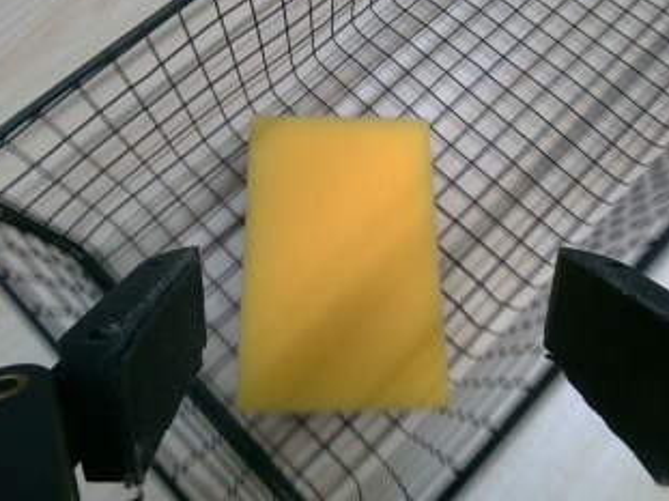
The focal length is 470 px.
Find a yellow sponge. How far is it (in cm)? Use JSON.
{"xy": [343, 261], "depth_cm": 15.6}
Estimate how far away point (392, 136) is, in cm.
16.7
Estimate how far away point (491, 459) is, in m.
0.176
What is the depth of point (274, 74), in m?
0.219
